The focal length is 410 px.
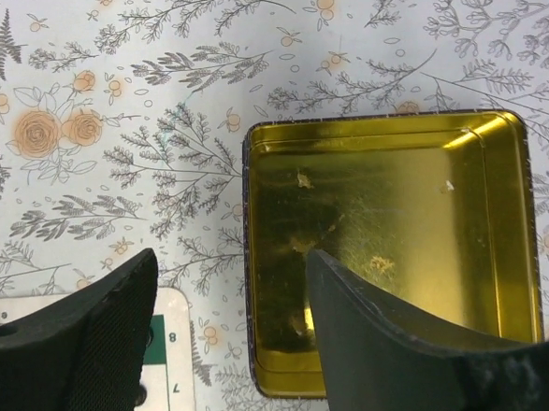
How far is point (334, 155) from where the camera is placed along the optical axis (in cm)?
30.7

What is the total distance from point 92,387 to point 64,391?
1.4 centimetres

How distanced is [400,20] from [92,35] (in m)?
0.243

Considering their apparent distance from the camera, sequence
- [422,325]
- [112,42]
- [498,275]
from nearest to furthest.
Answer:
[422,325] < [498,275] < [112,42]

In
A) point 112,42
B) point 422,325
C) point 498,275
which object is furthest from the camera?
point 112,42

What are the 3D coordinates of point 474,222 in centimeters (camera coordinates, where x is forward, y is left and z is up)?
(30.1, -14.1, -1.2)

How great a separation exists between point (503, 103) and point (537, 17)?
69 millimetres

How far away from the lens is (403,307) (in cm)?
9.4

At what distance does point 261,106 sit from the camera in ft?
1.020

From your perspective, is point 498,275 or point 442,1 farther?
point 442,1

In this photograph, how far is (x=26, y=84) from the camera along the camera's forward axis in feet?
1.024

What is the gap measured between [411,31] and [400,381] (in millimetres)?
306

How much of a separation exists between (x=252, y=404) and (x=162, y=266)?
0.122 metres

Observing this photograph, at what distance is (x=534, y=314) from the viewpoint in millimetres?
264

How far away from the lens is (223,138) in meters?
0.309

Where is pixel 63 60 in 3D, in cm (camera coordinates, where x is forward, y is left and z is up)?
(31.4, 17.3, 11.9)

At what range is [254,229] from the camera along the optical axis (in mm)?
302

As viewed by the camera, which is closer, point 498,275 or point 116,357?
point 116,357

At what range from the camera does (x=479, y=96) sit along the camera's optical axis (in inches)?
12.25

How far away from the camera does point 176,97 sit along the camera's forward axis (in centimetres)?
31.1

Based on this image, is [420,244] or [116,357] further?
[420,244]

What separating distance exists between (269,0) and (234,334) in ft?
0.848

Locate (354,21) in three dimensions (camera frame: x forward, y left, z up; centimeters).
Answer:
(31.5, -6.0, 14.0)
